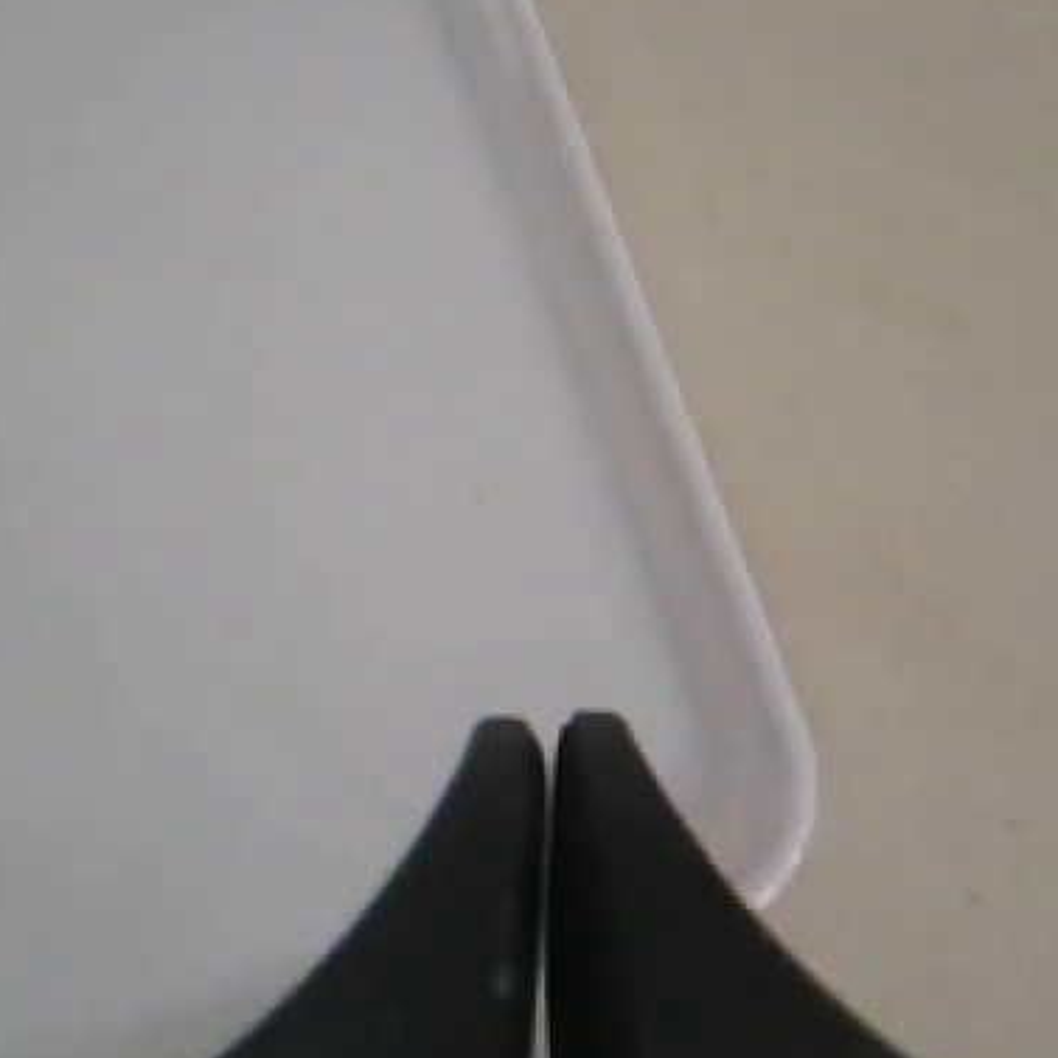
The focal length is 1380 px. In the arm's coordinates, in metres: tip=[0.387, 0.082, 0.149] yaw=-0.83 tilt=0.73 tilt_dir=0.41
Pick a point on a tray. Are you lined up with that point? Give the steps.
Tray: at (178, 419)
Spot straight below the gripper: (303, 864)
Gap right in the image ~ -0.032 m
Gap up in the image ~ 0.086 m
Image right, in the arm's axes = (cos(yaw), sin(yaw)) = (cos(-0.83), sin(-0.83)) = (0.675, -0.738)
Image up, in the arm's axes = (-sin(yaw), cos(yaw)) = (0.738, 0.675)
Move = gap right * image right + gap up * image up = -0.032 * (0.675, -0.738) + 0.086 * (0.738, 0.675) = (0.042, 0.082) m
New position = tip + move = (0.387, 0.082) + (0.042, 0.082) = (0.429, 0.164) m
Distance to move = sqrt(0.042**2 + 0.082**2) = 0.092 m
Lined up (within 0.02 m)? 0.092 >= 0.02, so no
